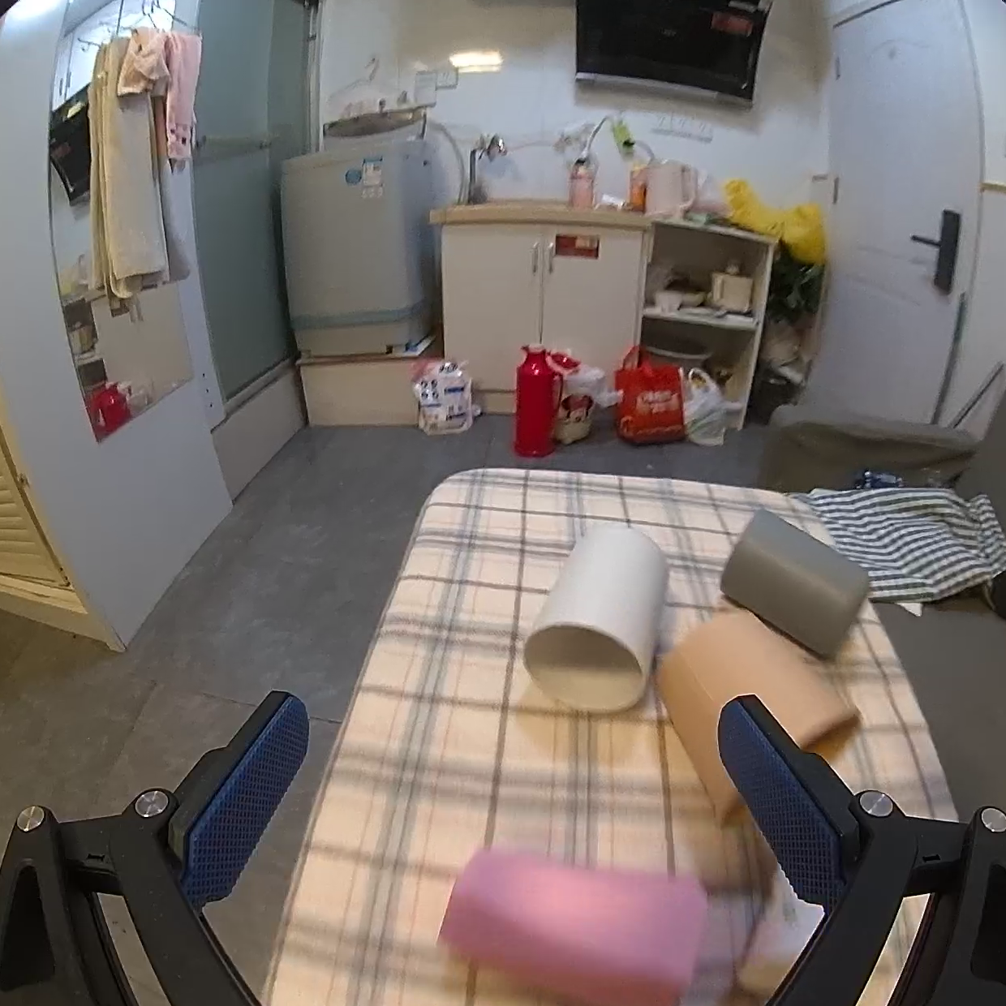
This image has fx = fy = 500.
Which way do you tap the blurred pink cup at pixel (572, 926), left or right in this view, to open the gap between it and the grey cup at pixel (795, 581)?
Left.
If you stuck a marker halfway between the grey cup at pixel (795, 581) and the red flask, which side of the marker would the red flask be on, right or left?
Left.
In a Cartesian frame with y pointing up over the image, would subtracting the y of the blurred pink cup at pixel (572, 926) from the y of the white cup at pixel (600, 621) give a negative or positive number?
Positive.
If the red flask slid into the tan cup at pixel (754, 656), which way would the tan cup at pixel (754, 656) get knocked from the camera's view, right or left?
Right.
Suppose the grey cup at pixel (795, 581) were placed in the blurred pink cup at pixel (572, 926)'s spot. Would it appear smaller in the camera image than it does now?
No.
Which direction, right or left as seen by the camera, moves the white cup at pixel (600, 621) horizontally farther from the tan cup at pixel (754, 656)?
Left.
